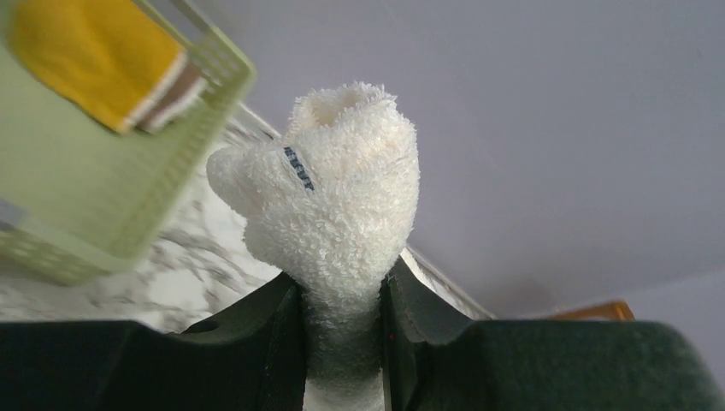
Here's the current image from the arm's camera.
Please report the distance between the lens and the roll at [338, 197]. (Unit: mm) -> 97
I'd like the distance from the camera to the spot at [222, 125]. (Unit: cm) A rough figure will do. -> 36
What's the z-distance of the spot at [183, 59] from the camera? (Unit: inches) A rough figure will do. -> 15
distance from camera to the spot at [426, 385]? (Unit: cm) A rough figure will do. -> 5
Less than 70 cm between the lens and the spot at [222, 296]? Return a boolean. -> true
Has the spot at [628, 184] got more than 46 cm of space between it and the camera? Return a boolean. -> true
